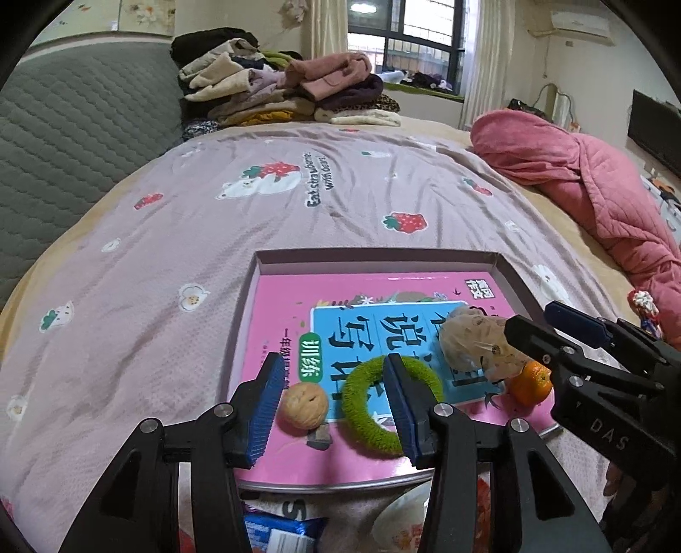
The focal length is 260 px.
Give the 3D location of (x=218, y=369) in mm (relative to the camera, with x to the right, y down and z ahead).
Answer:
(-100, 66, 201)

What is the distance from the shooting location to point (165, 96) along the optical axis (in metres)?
0.69

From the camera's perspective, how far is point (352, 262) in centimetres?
28.9

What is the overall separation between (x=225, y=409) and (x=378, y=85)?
4.047 feet

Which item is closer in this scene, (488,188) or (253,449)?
(253,449)

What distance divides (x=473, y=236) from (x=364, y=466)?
35.6cm

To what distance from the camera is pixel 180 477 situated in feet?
0.43

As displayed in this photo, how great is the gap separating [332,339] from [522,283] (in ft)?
0.75

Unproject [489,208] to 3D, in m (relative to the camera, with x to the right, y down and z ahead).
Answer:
(0.298, -0.162, 0.432)

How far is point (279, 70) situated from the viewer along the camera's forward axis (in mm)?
1028

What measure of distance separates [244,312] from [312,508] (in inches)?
6.77

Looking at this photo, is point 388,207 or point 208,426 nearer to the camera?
point 208,426

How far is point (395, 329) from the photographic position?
237 millimetres

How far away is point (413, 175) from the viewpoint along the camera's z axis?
501 millimetres

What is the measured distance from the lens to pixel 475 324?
170mm

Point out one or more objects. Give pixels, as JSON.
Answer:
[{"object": "green hair tie", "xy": [390, 406]}]

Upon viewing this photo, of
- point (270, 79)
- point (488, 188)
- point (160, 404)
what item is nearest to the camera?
point (160, 404)

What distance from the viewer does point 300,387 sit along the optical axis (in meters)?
0.17
